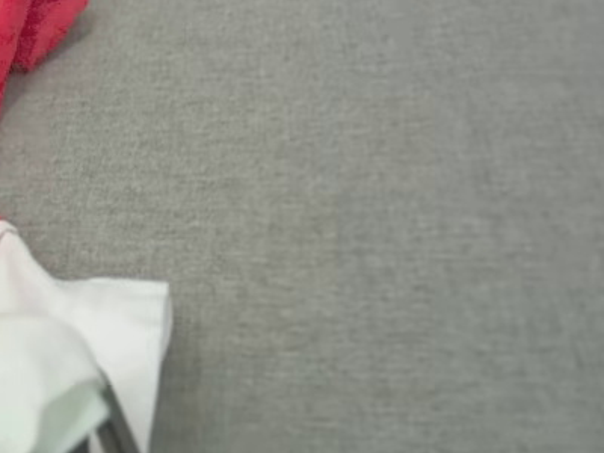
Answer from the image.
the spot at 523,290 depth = 183 millimetres.
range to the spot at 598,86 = 238 millimetres.
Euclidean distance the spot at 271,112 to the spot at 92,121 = 51 millimetres.
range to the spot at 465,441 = 154 millimetres.
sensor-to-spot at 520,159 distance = 214 millimetres.
